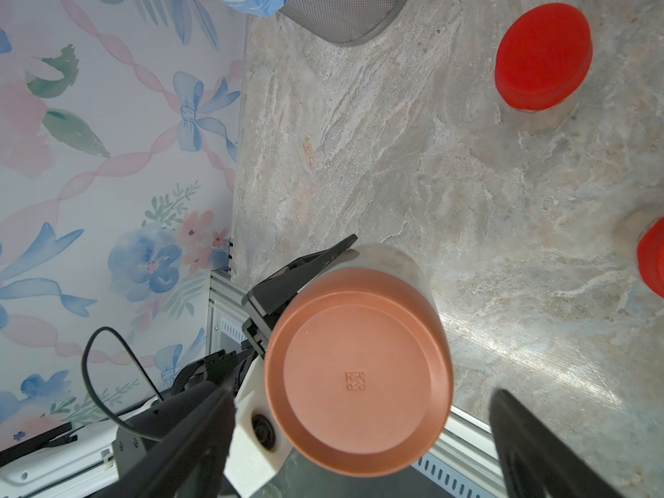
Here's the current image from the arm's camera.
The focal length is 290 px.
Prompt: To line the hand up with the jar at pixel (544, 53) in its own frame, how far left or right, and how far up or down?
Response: 14.2 centimetres to the right, 10.7 centimetres up

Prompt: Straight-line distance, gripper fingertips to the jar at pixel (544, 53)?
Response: 27.6 centimetres

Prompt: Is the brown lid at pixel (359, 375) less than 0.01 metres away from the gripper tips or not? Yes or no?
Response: no

